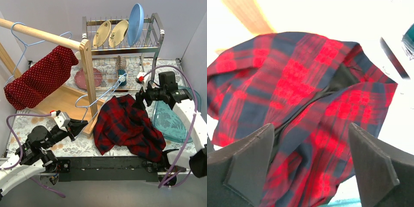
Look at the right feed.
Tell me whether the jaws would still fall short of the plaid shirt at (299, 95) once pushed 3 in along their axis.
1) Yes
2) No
1) Yes
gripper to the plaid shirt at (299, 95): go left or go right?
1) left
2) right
1) left
